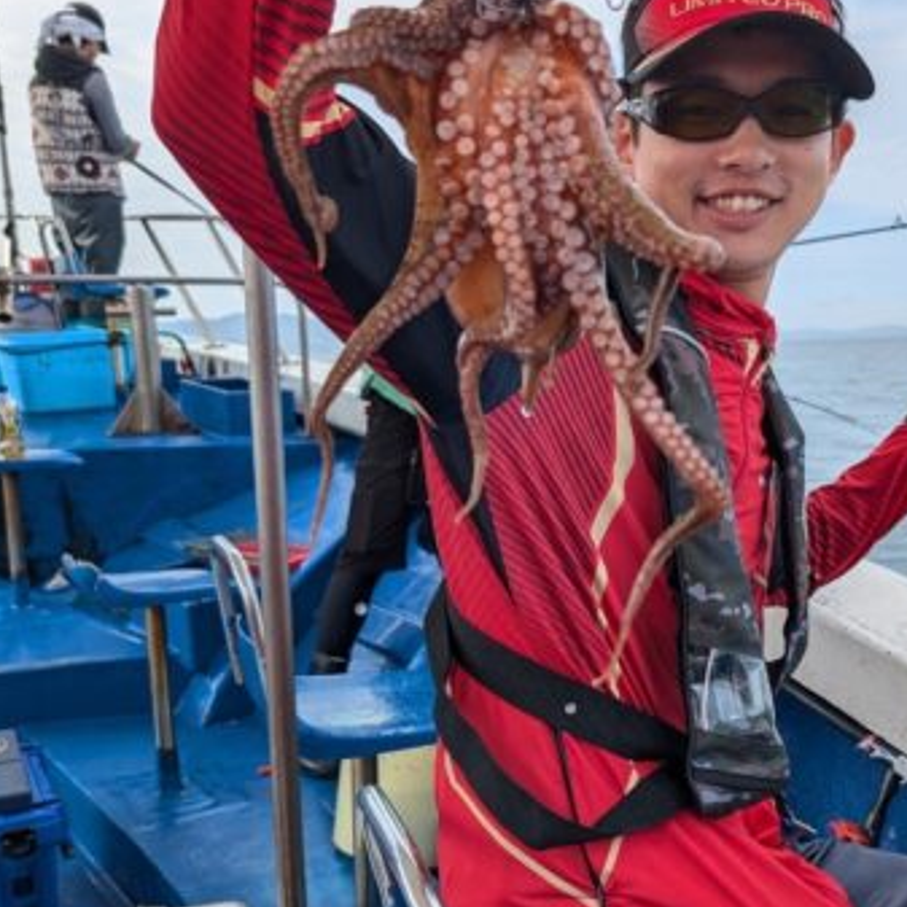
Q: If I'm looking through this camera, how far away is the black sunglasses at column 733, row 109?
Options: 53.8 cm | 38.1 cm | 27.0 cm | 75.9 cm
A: 75.9 cm
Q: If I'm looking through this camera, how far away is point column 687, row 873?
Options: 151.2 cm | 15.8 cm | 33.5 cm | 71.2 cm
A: 71.2 cm
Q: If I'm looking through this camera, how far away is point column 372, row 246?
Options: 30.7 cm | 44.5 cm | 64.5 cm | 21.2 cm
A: 64.5 cm
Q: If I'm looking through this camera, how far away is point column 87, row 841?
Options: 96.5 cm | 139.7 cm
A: 139.7 cm
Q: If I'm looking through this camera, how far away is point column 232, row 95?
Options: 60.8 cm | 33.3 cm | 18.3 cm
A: 60.8 cm
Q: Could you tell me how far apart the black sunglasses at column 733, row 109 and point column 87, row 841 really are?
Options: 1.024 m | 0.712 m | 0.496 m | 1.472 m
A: 1.024 m
